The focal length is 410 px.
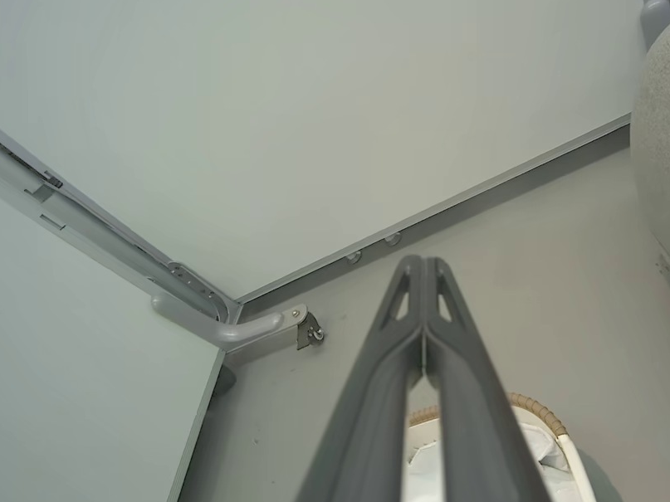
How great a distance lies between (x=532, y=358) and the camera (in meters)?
0.483

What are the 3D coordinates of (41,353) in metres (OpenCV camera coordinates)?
(-0.380, 0.133, 0.597)

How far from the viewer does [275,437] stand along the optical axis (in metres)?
0.698

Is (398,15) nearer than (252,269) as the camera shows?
Yes

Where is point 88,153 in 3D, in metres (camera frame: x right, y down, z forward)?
(-0.379, -0.152, 0.689)

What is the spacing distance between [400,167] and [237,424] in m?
0.540

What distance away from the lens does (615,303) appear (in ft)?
1.482

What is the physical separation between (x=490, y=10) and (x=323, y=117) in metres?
0.271

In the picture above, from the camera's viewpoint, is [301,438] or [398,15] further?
[301,438]

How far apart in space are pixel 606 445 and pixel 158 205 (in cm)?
73.9

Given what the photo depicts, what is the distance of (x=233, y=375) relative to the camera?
0.859 meters

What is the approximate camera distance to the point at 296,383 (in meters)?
0.744

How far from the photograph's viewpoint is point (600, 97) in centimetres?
52.2

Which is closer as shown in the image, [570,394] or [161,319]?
[570,394]

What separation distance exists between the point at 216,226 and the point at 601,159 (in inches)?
26.63

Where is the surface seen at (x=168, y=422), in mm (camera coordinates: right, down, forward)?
(-255, 268, 691)

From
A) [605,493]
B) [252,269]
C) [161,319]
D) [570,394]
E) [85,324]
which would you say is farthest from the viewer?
[252,269]

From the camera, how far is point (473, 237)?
0.683m

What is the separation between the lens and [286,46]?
1.779ft

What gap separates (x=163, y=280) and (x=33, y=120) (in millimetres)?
317

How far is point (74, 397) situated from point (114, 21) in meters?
0.493

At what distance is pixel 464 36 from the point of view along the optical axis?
500 mm

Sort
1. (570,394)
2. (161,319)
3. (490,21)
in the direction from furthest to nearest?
1. (161,319)
2. (490,21)
3. (570,394)
